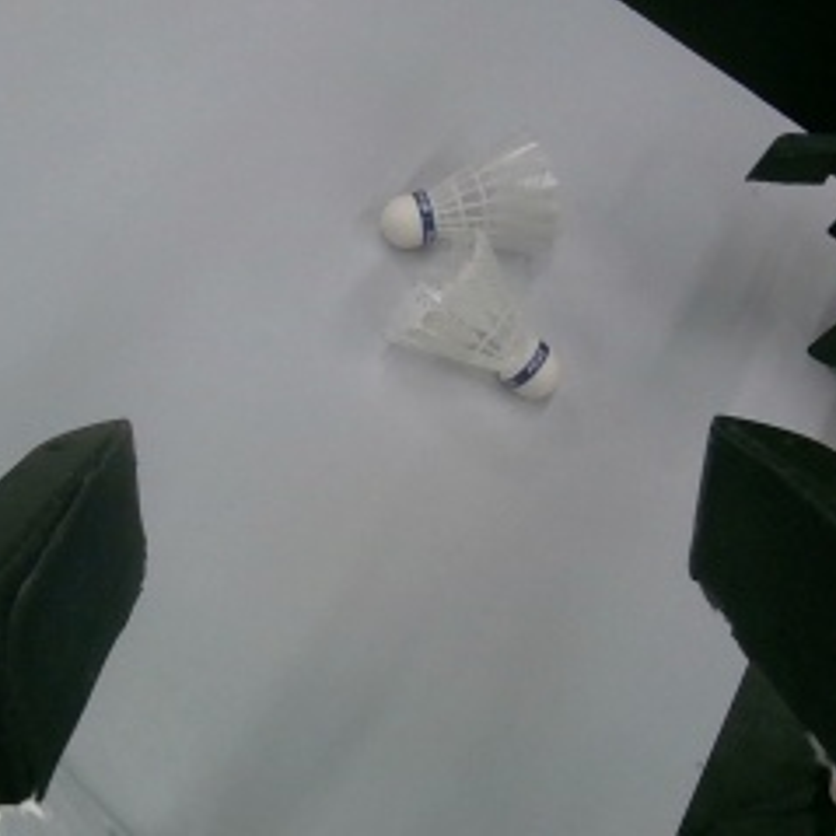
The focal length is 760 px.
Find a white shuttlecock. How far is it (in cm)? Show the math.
Position in the image: (494, 197)
Edge pixels: (411, 195), (554, 195)
Size in the image = 554 − 411 = 143 px
True size ≈ 6.7 cm
Distance = focal length × true size / size in the image = 760 × 6.7 / 143 = 35.6 cm
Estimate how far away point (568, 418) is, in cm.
36.6
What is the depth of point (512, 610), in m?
0.320
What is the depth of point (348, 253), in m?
0.372
